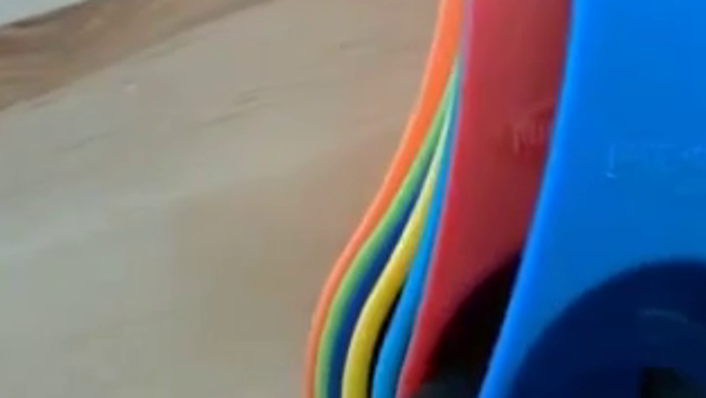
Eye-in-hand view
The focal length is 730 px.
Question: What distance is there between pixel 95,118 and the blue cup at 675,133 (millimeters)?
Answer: 124 mm

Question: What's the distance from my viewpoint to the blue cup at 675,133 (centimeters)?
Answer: 8.7 cm

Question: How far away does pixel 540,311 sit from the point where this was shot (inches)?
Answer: 3.4 in

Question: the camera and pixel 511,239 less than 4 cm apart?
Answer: no

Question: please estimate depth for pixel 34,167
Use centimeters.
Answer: 17.0 cm

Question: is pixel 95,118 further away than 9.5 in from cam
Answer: no

